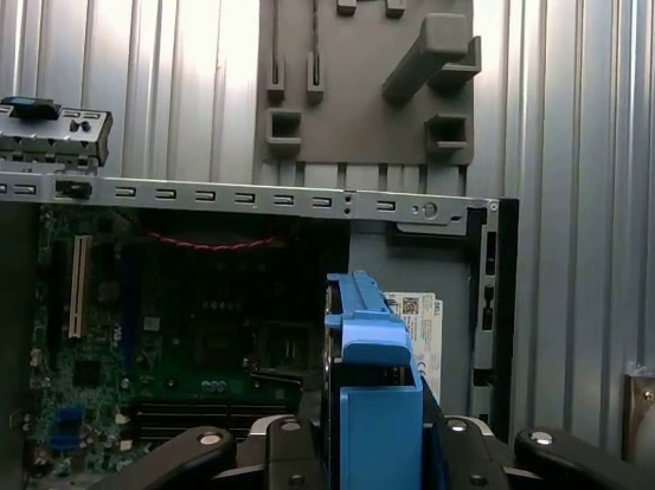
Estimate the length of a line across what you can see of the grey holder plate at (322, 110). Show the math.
True span ≈ 20.3 cm
Opposite edges: (259, 47), (479, 50)
Apparent span = √((479 − 259)² + (50 − 47)²) = 220 px
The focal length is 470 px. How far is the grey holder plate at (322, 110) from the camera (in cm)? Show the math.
Distance from the camera = focal length × true span ÷ apparent span = 470 × 20.3 ÷ 220 = 43.4 cm
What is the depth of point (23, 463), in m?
0.393
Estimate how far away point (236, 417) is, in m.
0.411
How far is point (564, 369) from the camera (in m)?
0.467
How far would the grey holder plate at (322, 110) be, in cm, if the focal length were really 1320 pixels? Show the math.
Distance from the camera = focal length × true span ÷ apparent span = 1320 × 20.3 ÷ 220 = 121.8 cm
